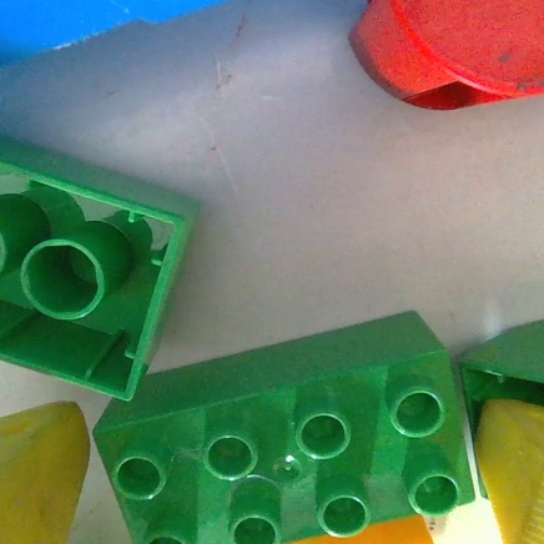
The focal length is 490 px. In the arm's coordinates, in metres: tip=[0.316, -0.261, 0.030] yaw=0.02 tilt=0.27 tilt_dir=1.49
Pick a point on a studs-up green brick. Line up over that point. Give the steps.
Studs-up green brick: pixel (286, 438)
Where the gripper would land: (282, 426)
Gap right in the picture ≈ 0.000 m
Gap up in the picture ≈ 0.003 m
Picture right, in the arm's axes = (cos(yaw), sin(yaw)) = (cos(0.02), sin(0.02)) = (1.000, 0.020)
Picture up, in the arm's axes = (-sin(yaw), cos(yaw)) = (-0.020, 1.000)
Move = gap right × picture right + gap up × picture up = 0.000 × (1.000, 0.020) + 0.003 × (-0.020, 1.000) = (0.000, 0.003) m
Target = tip + move = (0.316, -0.261) + (0.000, 0.003) = (0.316, -0.258) m
Distance to move = √(0.000² + 0.003²) = 0.003 m
Lined up before moving (within 0.02 m)? 0.003 < 0.02, so yes
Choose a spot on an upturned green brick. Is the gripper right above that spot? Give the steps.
Upturned green brick: pixel (24, 263)
Where the gripper would land: (282, 426)
Gap right in the picture ≈ -0.040 m
Gap up in the picture ≈ 0.035 m
Picture right, in the arm's axes = (cos(yaw), sin(yaw)) = (cos(0.02), sin(0.02)) = (1.000, 0.020)
Picture up, in the arm's axes = (-sin(yaw), cos(yaw)) = (-0.020, 1.000)
Move = gap right × picture right + gap up × picture up = -0.040 × (1.000, 0.020) + 0.035 × (-0.020, 1.000) = (-0.041, 0.034) m
Target = tip + move = (0.316, -0.261) + (-0.041, 0.034) = (0.275, -0.227) m
Distance to move = √((-0.041)² + 0.034²) = 0.053 m
Lined up (within 0.02 m)? 0.053 ≥ 0.02, so no
